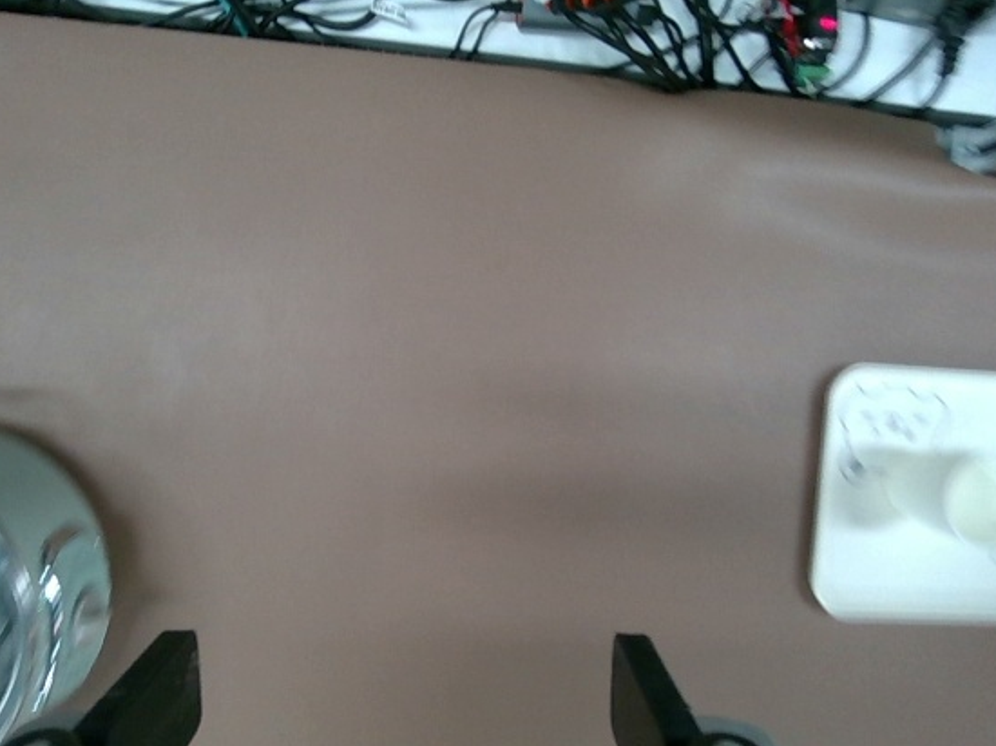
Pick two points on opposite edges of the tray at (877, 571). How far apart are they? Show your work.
Physical size ≈ 22.9 cm
Opposite edges: (915, 621), (921, 368)
Size in the image = √((921 − 915)² + (621 − 368)²) = 253 px
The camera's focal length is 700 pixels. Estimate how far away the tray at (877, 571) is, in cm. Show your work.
Depth = focal length × physical size / size in the image = 700 × 22.9 / 253 = 63.4 cm
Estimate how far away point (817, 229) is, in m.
0.607
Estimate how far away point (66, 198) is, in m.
0.548
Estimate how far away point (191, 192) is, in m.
0.557
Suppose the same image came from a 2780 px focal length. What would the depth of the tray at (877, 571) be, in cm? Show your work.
Depth = focal length × physical size / size in the image = 2780 × 22.9 / 253 = 251.6 cm
